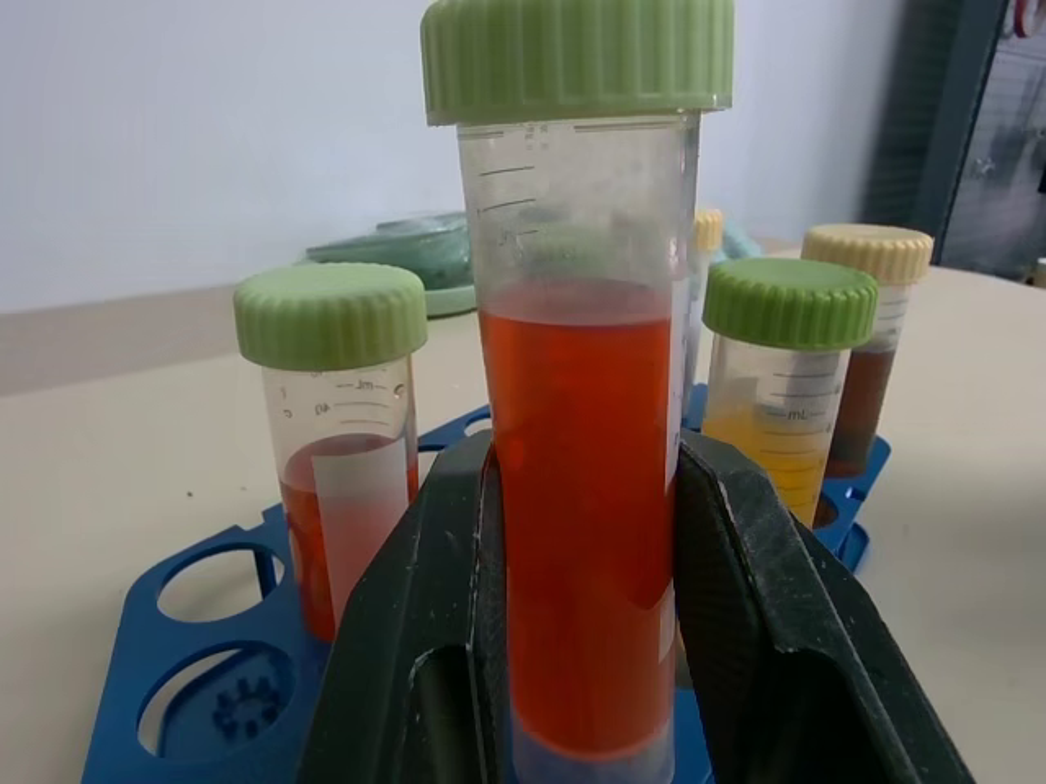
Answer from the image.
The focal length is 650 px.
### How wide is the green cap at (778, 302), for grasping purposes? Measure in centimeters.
3.2 cm

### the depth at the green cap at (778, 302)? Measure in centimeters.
12.4 cm

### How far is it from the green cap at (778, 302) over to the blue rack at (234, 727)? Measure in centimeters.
14.4 cm

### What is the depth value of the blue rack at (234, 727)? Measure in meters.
0.138 m

